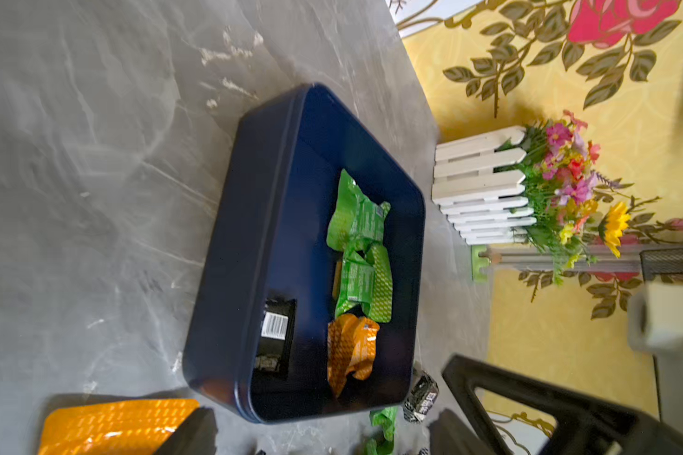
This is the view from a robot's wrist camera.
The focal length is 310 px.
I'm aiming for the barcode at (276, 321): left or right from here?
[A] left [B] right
[A]
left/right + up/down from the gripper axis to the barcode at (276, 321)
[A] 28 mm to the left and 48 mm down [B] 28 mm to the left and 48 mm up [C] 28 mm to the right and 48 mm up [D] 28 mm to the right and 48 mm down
[A]
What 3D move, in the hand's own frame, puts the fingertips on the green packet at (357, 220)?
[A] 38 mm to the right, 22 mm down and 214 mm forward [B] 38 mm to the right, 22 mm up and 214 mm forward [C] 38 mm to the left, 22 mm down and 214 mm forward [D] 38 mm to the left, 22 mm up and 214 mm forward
[A]
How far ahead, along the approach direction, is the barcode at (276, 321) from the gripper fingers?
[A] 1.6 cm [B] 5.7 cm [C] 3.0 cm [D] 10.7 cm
[D]
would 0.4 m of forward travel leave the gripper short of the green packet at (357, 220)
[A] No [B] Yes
[A]
